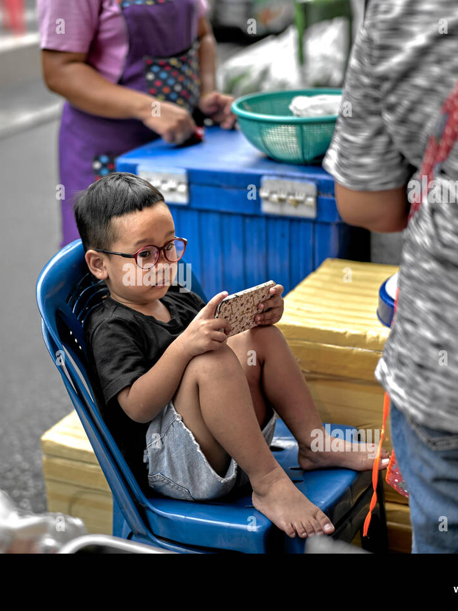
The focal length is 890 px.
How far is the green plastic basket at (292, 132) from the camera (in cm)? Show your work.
Opposite edges: (236, 121), (336, 121)
Physical size: about 26.4 cm
Apparent size = 336 - 236 = 100 px
Distance = focal length * physical size / apparent size = 890 * 26.4 / 100 = 235.0 cm
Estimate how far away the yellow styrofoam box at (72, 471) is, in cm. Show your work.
Opposite edges: (60, 420), (110, 534)
Physical size: about 28.3 cm
Apparent size = sqrt((110 - 60)^2 + (534 - 420)^2) = 124 px
Distance = focal length * physical size / apparent size = 890 * 28.3 / 124 = 203.1 cm
